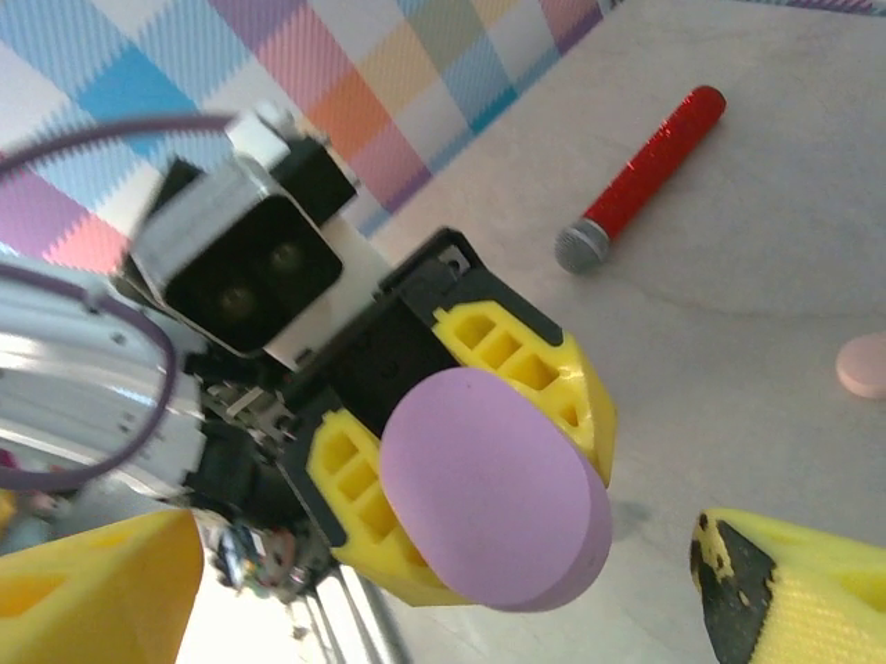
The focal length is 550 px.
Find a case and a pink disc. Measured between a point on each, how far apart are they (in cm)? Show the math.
Case: at (492, 484), depth ≈ 11.6 cm
Pink disc: at (861, 364), depth ≈ 35.4 cm
Offset across the image ≈ 26.8 cm
Depth offset = 35.4 − 11.6 = 23.8 cm
Distance = √(offset across the image² + depth offset²) = √(26.8² + 23.8²) = 35.8 cm
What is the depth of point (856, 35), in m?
0.520
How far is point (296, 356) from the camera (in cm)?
18.9
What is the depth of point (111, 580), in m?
0.070
